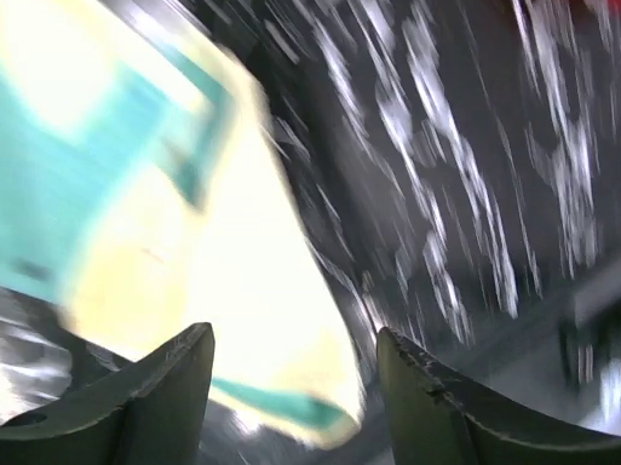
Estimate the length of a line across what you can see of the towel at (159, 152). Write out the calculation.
Physical size ≈ 19.0 cm
Endpoints: (75, 334), (210, 44)
Apparent size = √((210 - 75)² + (334 - 44)²) = 320 px
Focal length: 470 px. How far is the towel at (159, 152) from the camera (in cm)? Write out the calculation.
Depth = focal length · physical size / apparent size = 470 · 19.0 / 320 = 27.9 cm
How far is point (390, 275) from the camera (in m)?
0.357
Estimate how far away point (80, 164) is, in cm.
25.8
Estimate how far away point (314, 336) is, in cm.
33.1
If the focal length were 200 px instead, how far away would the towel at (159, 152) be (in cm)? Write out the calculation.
Depth = focal length · physical size / apparent size = 200 · 19.0 / 320 = 11.9 cm
